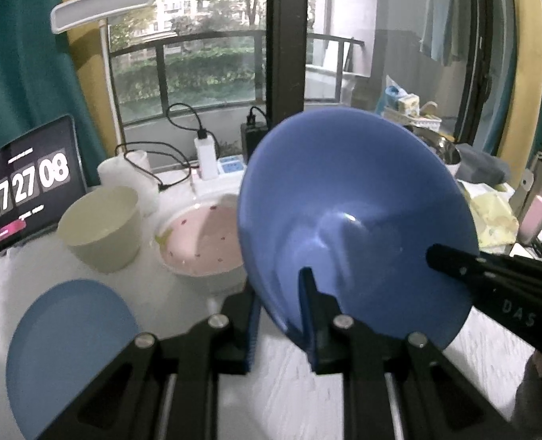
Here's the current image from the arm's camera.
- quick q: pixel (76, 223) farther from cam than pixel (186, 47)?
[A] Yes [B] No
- [B] No
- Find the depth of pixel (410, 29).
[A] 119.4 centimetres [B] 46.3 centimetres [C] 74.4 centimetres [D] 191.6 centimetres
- [B] 46.3 centimetres
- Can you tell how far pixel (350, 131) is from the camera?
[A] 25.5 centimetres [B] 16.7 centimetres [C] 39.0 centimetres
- [B] 16.7 centimetres
